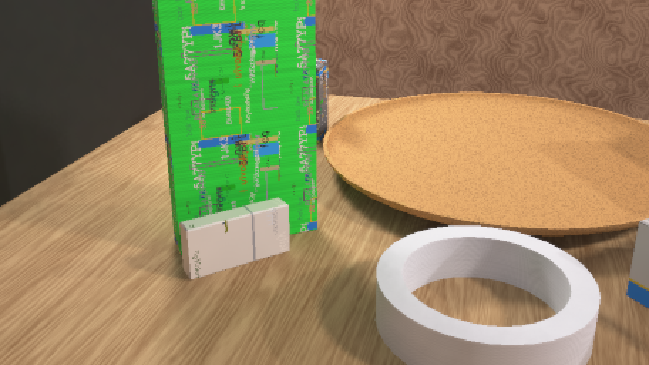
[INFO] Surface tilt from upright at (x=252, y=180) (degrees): 0
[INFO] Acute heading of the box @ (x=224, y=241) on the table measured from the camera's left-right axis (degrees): 31
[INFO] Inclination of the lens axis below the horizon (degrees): 24
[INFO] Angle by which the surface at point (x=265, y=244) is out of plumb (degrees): 0
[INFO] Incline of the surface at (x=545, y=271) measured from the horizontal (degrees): 90
